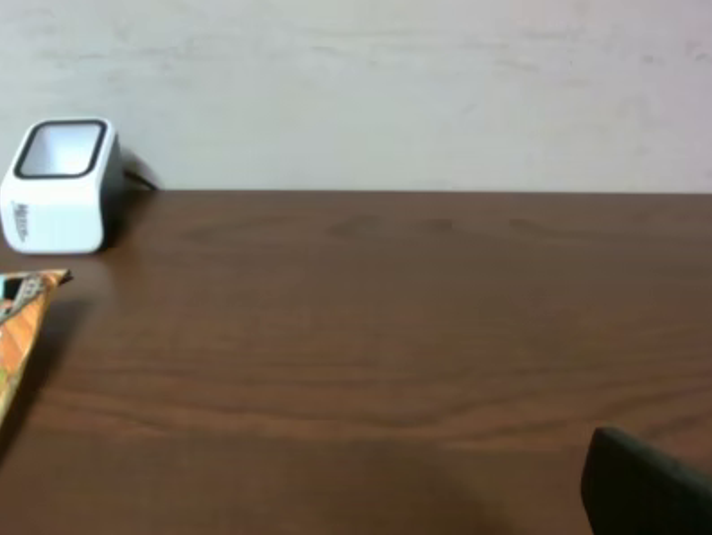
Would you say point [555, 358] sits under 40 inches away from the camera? Yes.
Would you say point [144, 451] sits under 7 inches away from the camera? No.
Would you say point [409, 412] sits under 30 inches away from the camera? Yes.
